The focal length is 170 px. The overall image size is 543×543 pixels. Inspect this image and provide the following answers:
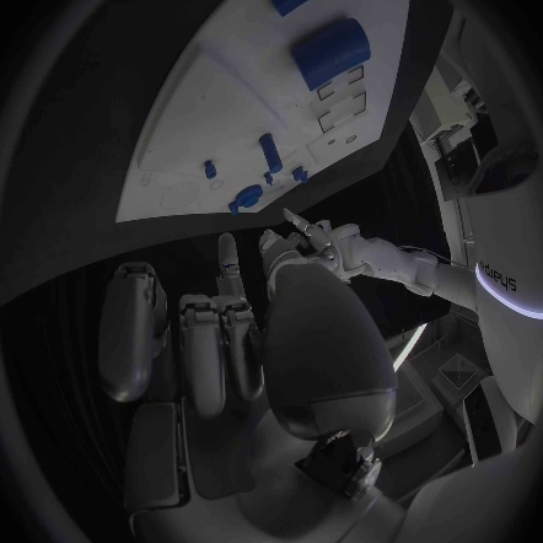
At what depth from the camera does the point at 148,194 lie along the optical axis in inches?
6.71

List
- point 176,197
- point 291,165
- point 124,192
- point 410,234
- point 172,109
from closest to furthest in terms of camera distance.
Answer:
1. point 172,109
2. point 124,192
3. point 176,197
4. point 291,165
5. point 410,234

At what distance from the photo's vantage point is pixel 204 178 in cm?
21.4

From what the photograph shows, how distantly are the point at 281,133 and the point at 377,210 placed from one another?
4.487 ft

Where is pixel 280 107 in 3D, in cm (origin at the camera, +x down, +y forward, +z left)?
(-14.9, 15.4, -1.1)

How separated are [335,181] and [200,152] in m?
0.528

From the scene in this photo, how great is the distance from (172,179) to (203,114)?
99mm

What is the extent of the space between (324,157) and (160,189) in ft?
1.021

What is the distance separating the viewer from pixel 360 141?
29.1 cm

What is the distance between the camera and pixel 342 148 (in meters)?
0.290

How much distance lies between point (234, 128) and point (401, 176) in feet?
5.009

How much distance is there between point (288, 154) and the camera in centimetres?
25.4

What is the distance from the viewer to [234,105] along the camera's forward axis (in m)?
0.113

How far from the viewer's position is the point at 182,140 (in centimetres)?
11.9

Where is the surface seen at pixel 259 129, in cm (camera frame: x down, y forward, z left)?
(-12.5, 15.8, 1.2)

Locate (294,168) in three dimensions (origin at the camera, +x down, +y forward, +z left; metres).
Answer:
(-0.167, 0.312, -0.047)

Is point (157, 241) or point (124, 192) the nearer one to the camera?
point (124, 192)

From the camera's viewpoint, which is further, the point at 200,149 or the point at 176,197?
the point at 176,197

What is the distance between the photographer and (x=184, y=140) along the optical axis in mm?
121

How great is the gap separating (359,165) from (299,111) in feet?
1.344

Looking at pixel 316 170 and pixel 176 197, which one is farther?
pixel 316 170

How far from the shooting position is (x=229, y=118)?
0.124 m

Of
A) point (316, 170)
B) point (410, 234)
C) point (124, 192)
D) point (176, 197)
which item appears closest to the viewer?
point (124, 192)
